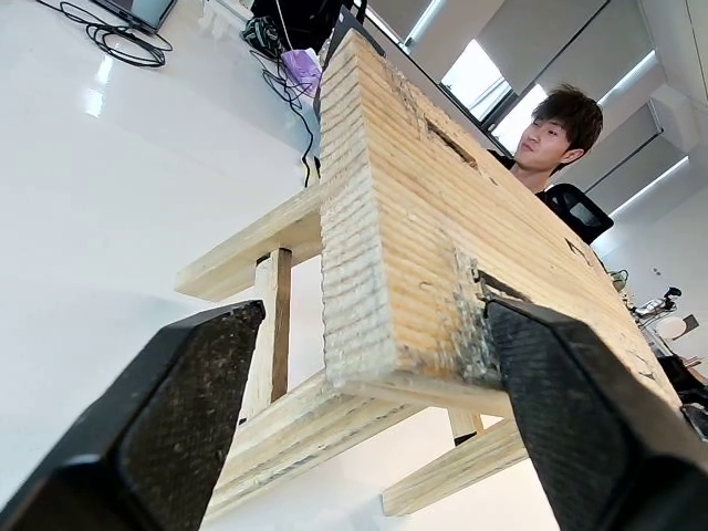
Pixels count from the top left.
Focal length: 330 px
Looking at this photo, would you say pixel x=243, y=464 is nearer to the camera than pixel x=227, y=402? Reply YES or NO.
NO
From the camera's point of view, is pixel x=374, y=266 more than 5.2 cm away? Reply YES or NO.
YES
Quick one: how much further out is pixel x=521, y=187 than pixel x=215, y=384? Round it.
15 cm
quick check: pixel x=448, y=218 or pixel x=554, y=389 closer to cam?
pixel x=554, y=389
